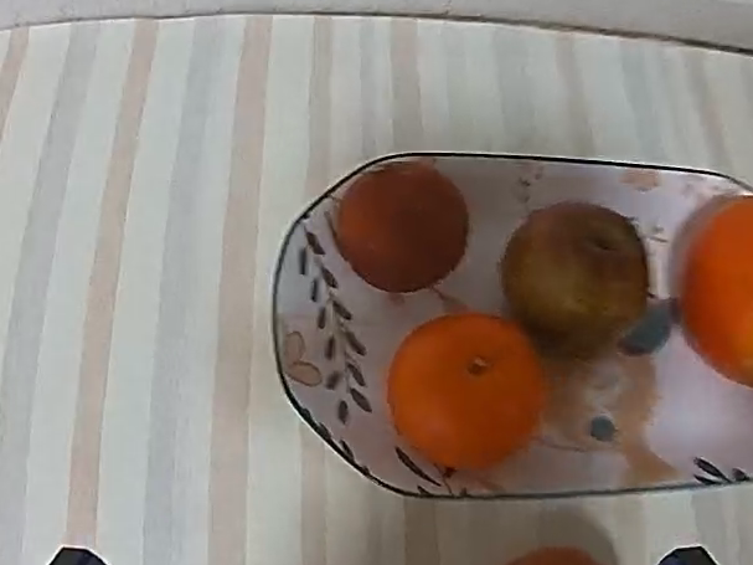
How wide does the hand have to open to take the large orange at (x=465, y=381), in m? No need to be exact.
0.06 m
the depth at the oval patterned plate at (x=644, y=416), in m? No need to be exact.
0.33 m
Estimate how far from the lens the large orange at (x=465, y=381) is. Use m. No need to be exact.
0.28 m
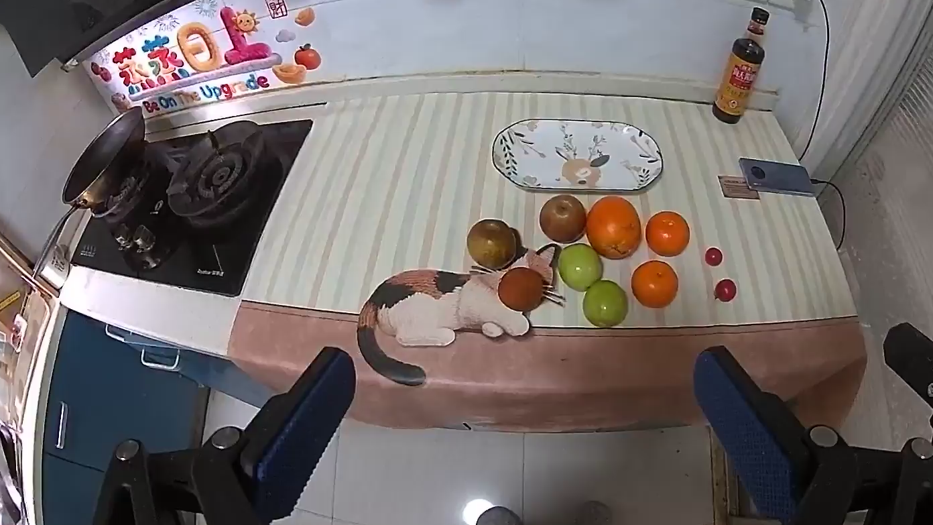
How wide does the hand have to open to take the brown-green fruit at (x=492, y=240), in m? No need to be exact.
0.07 m
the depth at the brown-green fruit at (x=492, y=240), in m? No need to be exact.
0.53 m
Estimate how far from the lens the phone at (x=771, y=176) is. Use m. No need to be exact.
0.66 m
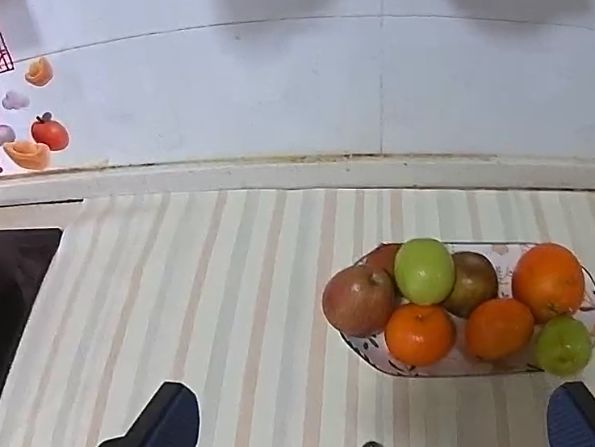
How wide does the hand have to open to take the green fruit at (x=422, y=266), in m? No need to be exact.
0.06 m
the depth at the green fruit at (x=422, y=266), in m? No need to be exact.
0.44 m
